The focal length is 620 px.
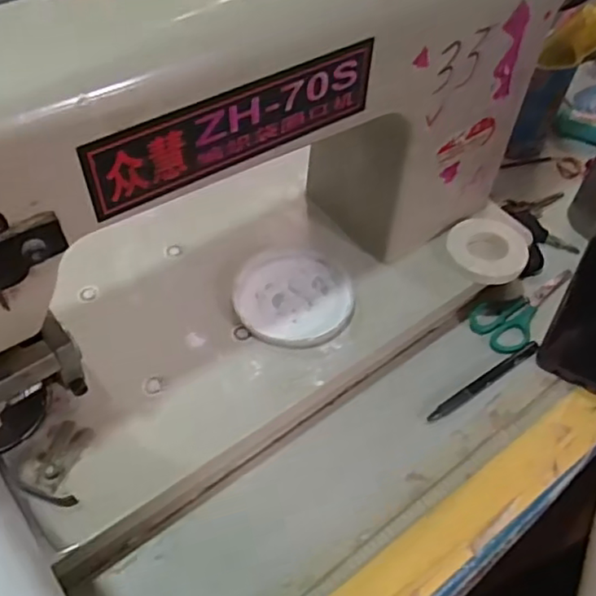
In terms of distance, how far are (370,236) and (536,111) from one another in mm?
284

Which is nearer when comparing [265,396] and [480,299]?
[265,396]

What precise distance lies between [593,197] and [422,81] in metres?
0.309

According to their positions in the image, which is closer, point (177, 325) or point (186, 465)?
point (186, 465)

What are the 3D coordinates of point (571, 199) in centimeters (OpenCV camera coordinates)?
(28.0, -10.1, 63.4)

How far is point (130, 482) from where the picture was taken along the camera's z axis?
39.2 centimetres

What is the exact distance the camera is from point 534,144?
0.681m

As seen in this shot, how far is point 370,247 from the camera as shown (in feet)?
1.659

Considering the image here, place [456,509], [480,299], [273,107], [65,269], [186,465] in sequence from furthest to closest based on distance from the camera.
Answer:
1. [480,299]
2. [65,269]
3. [456,509]
4. [186,465]
5. [273,107]

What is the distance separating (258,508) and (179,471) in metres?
0.071

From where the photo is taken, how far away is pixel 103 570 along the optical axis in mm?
409

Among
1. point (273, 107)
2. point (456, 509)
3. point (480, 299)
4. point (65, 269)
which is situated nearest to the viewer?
point (273, 107)

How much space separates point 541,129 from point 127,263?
46.0cm

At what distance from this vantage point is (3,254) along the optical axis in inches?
10.62

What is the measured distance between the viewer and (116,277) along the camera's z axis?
19.47 inches

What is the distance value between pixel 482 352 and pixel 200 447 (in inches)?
9.97

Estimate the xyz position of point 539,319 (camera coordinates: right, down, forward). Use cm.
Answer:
(21.2, 1.9, 54.4)

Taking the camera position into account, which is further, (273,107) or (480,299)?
(480,299)

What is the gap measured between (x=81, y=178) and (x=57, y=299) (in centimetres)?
23.0

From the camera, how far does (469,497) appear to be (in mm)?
447

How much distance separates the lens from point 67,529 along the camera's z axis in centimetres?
37.2

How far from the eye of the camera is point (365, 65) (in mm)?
335

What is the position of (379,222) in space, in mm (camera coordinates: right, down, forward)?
(64, -59, 483)
